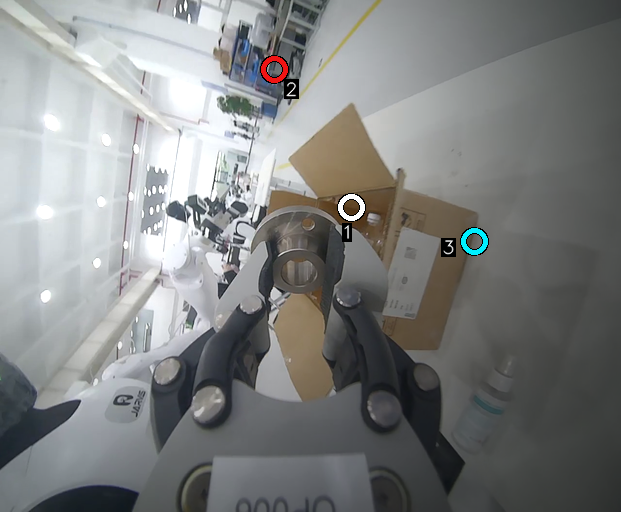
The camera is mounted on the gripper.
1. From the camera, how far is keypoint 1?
0.59 m
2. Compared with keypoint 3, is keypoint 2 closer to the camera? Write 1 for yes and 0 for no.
0
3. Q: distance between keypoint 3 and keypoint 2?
5.83 m
